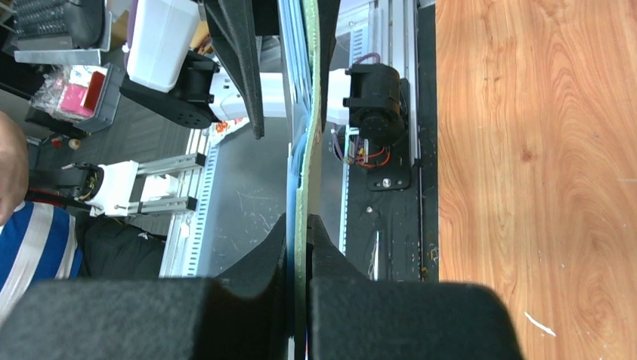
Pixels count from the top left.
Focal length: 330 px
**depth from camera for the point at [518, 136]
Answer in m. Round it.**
Roughly 0.45m from the viewpoint.

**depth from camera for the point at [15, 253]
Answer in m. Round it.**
Roughly 0.77m from the viewpoint.

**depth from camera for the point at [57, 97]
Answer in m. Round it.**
Roughly 2.85m from the viewpoint.

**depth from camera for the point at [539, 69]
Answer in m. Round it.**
Roughly 0.46m from the viewpoint.

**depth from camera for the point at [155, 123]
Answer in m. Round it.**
Roughly 2.58m from the viewpoint.

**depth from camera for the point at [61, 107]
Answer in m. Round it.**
Roughly 2.80m from the viewpoint.

